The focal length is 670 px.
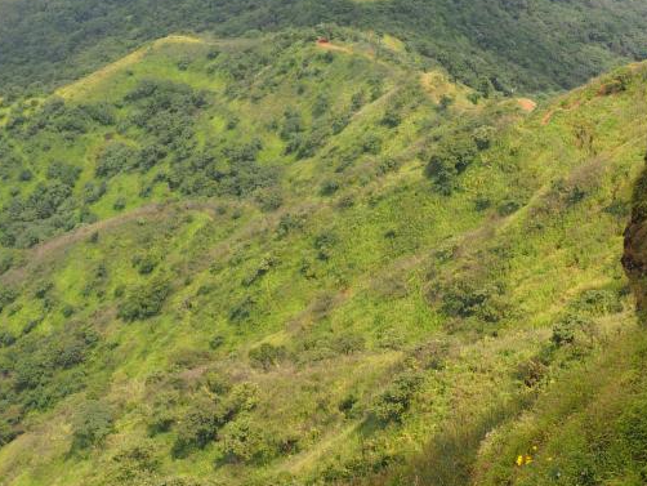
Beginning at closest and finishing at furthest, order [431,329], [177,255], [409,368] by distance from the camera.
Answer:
[409,368], [431,329], [177,255]

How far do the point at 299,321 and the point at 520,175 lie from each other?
57.4ft

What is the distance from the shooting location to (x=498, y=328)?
1174 inches

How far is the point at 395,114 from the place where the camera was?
70.3 metres

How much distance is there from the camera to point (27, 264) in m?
79.8

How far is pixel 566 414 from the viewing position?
10106 mm

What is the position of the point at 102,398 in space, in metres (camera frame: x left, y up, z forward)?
(15.56, -10.86, 51.76)

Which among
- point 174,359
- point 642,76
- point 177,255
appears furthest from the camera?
point 177,255

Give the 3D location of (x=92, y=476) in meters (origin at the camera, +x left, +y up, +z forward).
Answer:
(11.77, -11.85, 37.99)

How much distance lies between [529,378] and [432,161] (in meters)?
32.0

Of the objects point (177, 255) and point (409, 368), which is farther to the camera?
point (177, 255)

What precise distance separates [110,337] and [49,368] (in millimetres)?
5996

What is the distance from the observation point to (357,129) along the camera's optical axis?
7279 centimetres

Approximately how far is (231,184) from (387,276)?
135 feet

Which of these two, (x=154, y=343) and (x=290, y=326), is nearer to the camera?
(x=290, y=326)

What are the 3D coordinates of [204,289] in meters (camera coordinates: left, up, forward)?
(9.82, -3.65, 58.93)

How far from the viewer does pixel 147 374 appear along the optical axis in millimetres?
53372

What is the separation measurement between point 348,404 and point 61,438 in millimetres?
25398

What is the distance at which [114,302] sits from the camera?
6803 centimetres

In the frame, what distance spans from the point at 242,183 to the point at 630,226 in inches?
2561

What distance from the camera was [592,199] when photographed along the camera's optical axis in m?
33.1

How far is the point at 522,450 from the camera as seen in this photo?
10541mm

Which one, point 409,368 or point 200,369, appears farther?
point 200,369
